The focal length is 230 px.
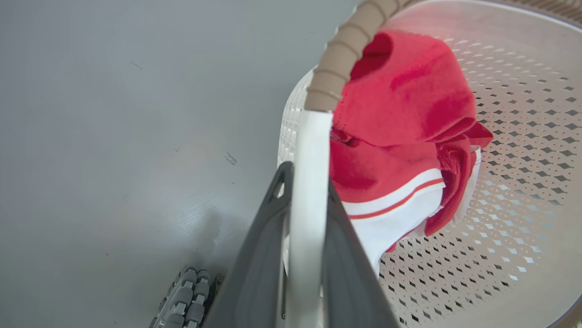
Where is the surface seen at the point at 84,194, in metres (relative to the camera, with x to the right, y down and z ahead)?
(-0.295, 0.043, 0.324)

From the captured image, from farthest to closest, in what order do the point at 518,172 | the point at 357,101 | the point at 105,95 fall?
the point at 105,95, the point at 518,172, the point at 357,101

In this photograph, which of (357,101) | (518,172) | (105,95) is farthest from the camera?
(105,95)

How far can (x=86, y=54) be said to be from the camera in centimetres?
28.7

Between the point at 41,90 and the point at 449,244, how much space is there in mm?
532

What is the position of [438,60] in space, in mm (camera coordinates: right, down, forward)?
(82, -57, 122)

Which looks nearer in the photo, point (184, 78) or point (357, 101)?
point (357, 101)

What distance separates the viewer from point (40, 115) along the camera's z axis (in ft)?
0.940

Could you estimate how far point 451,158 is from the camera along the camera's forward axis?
184 mm

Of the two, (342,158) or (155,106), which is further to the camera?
(155,106)

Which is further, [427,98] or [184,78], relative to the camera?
[184,78]

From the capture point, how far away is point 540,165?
0.672 ft

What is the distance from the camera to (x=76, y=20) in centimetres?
27.8

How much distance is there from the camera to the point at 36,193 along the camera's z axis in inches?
11.69

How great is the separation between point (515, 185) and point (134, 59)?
0.472 metres

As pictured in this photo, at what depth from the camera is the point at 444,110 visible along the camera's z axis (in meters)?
0.127

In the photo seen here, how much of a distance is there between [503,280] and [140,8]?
518 millimetres

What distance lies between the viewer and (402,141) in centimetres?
12.9

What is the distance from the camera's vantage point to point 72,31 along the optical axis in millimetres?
279

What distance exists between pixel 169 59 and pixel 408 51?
0.999 ft

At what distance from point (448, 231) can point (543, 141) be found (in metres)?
0.125

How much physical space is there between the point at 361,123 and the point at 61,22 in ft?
1.318

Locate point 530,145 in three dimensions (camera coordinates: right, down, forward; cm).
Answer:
(23.3, -1.7, 21.0)
